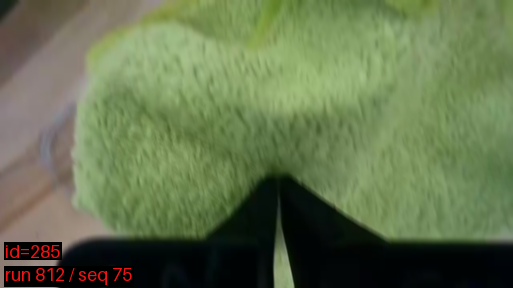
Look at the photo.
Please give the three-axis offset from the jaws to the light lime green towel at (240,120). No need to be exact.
left by 2 centimeters, up by 3 centimeters, forward by 0 centimeters
